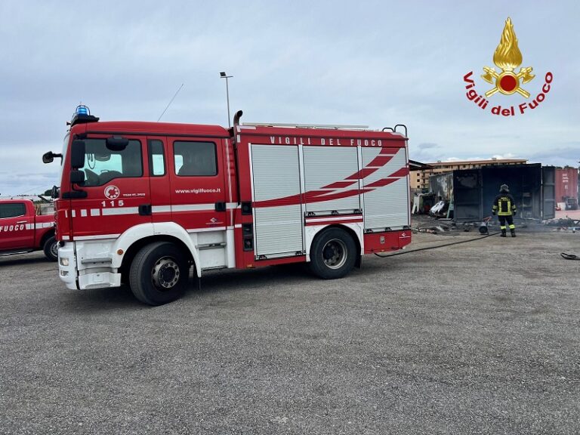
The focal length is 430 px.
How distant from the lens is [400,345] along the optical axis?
13.9 ft

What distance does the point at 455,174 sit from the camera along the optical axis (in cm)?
1791

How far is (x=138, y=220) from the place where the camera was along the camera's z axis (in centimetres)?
608

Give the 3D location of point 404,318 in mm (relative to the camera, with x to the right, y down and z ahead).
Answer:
(1374, 1211, 5129)

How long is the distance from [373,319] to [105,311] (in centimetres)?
369

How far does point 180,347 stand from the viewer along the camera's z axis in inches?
174

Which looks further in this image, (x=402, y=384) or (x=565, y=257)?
(x=565, y=257)

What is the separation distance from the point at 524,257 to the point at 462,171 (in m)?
8.83

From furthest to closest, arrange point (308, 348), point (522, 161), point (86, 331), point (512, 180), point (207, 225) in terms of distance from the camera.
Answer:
point (522, 161)
point (512, 180)
point (207, 225)
point (86, 331)
point (308, 348)

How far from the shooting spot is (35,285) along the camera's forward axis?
26.6ft

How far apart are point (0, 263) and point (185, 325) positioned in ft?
32.0

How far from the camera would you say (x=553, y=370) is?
3.62m

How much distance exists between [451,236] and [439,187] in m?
7.32

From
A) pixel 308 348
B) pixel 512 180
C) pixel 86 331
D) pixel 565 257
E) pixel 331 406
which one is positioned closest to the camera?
pixel 331 406

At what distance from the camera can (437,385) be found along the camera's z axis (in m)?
3.41

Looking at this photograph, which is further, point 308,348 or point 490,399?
point 308,348

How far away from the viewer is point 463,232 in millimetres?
15695

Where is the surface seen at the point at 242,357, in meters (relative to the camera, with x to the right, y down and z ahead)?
(-0.45, 1.34, 4.07)

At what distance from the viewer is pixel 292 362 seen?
3.91m

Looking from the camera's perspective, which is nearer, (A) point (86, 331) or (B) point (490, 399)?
(B) point (490, 399)

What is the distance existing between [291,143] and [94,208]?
3.30 meters

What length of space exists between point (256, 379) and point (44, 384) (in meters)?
1.81

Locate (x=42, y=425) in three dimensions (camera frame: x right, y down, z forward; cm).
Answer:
(-172, 145, 297)
